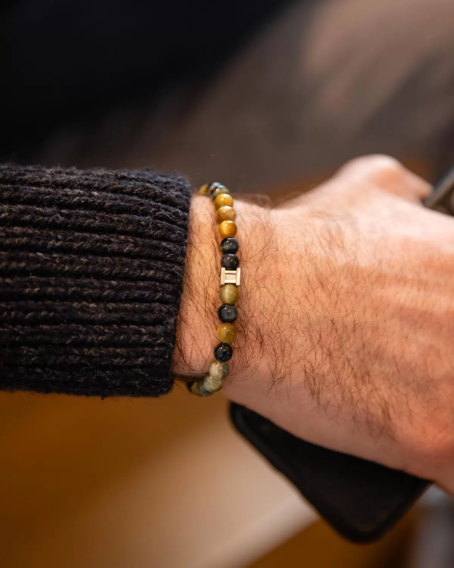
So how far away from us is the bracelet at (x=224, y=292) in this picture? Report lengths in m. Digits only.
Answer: 0.218
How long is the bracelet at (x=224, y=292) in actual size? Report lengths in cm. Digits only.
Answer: 6.5
